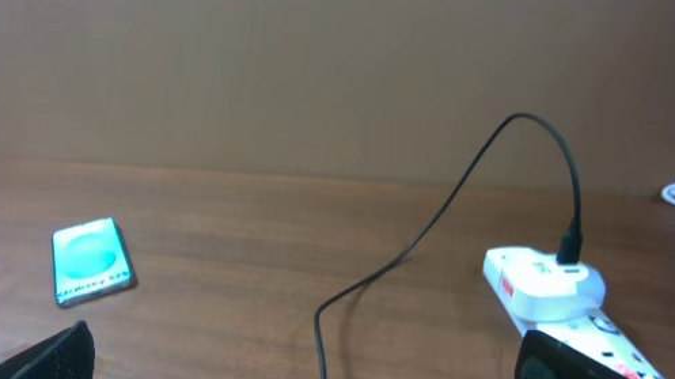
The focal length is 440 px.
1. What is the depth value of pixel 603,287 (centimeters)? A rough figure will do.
approximately 34 cm
